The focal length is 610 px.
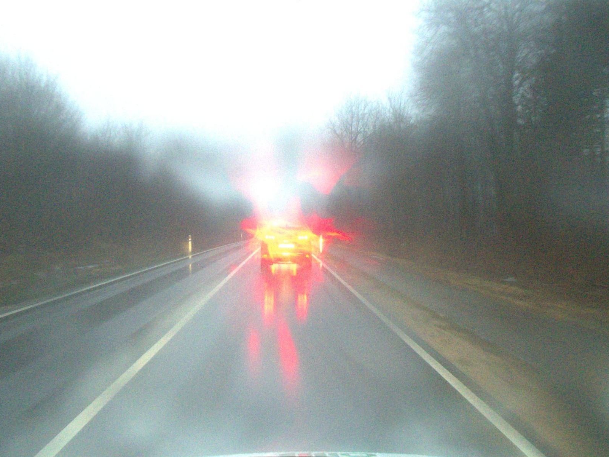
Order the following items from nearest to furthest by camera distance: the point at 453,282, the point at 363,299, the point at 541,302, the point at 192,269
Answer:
the point at 363,299
the point at 541,302
the point at 453,282
the point at 192,269

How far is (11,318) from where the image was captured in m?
10.8

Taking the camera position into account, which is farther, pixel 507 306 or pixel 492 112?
pixel 492 112

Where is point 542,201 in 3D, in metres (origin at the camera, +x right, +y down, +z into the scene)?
(8.15, -0.89, 21.13)

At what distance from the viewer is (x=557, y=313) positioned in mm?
11896

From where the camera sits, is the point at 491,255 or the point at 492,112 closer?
the point at 492,112

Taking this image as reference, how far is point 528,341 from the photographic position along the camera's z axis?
898 cm

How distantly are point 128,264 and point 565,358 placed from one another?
63.6 feet

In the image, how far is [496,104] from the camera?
2254 centimetres

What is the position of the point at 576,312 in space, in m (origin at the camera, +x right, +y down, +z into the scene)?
(5.62, 1.66, 12.81)

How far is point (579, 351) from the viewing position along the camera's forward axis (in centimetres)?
831

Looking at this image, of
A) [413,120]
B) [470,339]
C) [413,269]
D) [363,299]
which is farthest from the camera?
[413,120]

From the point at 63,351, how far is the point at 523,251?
18.3 metres

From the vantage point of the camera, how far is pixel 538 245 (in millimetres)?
21186

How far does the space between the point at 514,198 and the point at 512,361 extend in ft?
61.0

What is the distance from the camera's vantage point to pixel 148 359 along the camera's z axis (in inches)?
274

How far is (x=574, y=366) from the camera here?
7.52 m

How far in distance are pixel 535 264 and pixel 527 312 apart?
34.3 feet

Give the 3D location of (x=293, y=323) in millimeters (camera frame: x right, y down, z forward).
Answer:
(-358, 2913, 19718)

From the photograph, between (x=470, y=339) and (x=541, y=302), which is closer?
(x=470, y=339)

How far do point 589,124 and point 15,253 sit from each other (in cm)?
2154

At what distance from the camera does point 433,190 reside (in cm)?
3694

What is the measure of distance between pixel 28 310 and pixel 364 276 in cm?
1079
